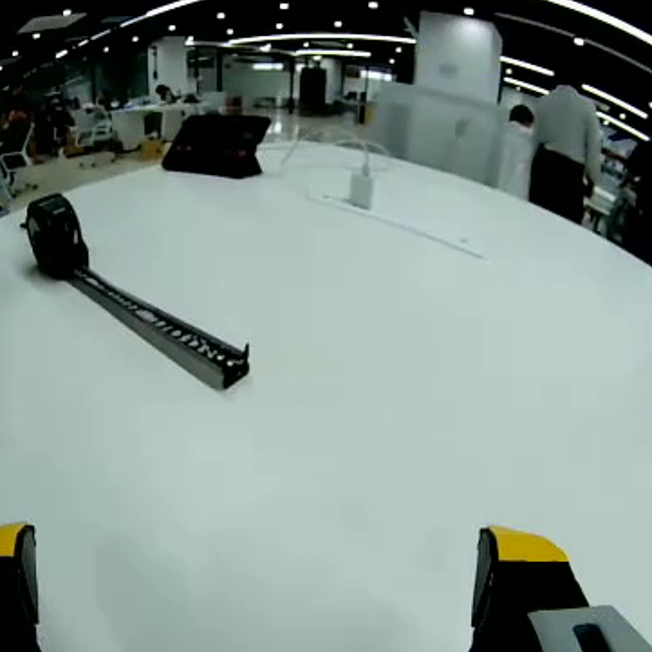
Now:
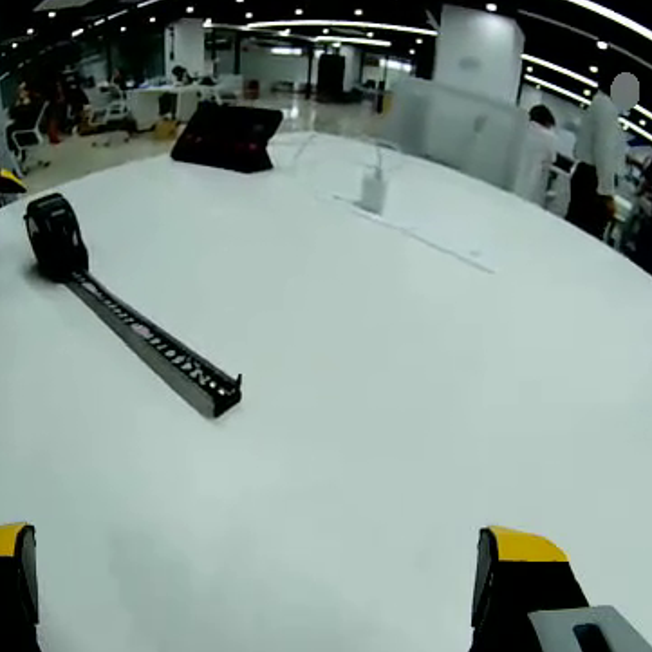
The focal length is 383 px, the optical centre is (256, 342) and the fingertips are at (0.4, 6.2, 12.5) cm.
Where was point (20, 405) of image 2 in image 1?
[25, 392]
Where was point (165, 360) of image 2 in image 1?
[171, 340]
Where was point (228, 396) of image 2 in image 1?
[237, 367]
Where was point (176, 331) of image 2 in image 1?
[179, 315]
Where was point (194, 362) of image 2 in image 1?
[200, 339]
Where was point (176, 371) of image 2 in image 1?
[183, 348]
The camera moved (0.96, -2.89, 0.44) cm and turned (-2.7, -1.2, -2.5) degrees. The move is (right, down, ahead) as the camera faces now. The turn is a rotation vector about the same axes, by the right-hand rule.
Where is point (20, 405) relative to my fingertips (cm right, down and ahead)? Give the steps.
Match in image 1: (25, 392)
Lens distortion: too large to triangulate
Depth by eye: about 23.6 cm
Right of the camera: about -17.0 cm
Down from the camera: about 4.5 cm
From the fingertips = (right, down, depth) - fingertips = (-17.0, 4.5, 23.6) - (0.4, 6.2, 12.5) = (-17.4, -1.7, 11.1) cm
If I closed now, would that point be between the fingertips? no
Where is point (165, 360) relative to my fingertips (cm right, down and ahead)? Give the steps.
Match in image 1: (171, 340)
Lens distortion: small
With the camera's turn undone = (171, 340) rotated by (2.7, 1.2, 2.5) degrees = (180, 318)
Shift in y = 318 - 360 = -42 px
Pixels from centre = 318 - 342 = -24 px
Depth = (focal length * move down - pixels from centre * move ahead) / shift = (383 * (-2.89) - (-24) * 0.44) / (-42) = (-1106.87 - (-10.56)) / (-42) = -1096.31 / (-42) = 26.1 cm
Right of the camera: about -6.4 cm
Down from the camera: about 1.3 cm
From the fingertips = (right, down, depth) - fingertips = (-6.4, 1.3, 26.1) - (0.4, 6.2, 12.5) = (-6.8, -4.9, 13.6) cm
If I closed now, would that point be between the fingertips? no
